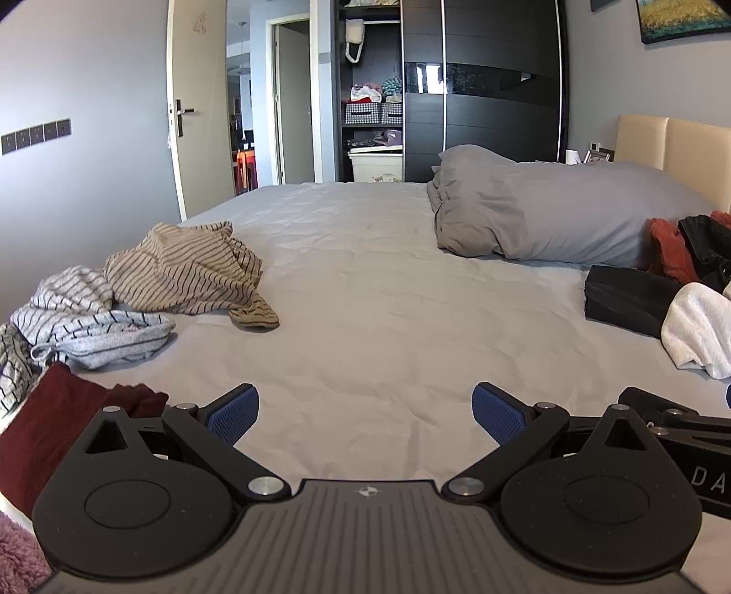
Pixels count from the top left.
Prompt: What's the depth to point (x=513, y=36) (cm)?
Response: 182.9 cm

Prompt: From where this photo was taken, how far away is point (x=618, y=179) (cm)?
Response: 73.5 cm

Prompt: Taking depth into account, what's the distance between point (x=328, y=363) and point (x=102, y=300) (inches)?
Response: 19.2 in

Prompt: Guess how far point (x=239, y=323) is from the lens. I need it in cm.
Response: 50.5 cm

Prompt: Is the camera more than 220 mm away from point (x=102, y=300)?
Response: yep

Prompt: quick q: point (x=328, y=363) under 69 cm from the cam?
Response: yep

